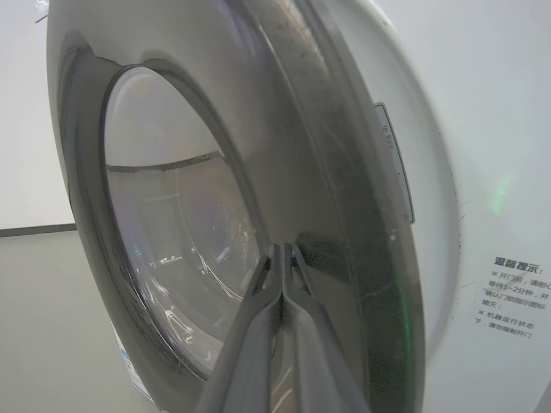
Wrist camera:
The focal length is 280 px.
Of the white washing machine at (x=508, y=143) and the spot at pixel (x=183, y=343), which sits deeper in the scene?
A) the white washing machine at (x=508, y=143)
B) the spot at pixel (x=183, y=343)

B) the spot at pixel (x=183, y=343)

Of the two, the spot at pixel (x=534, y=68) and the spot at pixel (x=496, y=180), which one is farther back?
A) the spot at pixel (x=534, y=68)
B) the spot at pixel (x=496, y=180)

B) the spot at pixel (x=496, y=180)

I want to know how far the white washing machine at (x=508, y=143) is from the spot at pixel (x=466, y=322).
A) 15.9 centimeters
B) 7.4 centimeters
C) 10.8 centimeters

C) 10.8 centimeters

